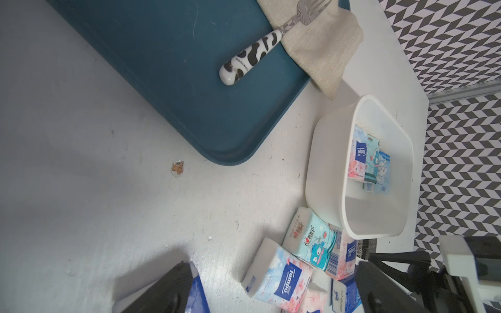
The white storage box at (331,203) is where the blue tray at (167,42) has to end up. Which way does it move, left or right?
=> Right
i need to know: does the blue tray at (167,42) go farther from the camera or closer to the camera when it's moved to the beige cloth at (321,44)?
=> Farther
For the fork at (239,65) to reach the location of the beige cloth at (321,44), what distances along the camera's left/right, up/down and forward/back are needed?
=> Right: 9.4 cm, up: 5.7 cm, forward: 6.2 cm
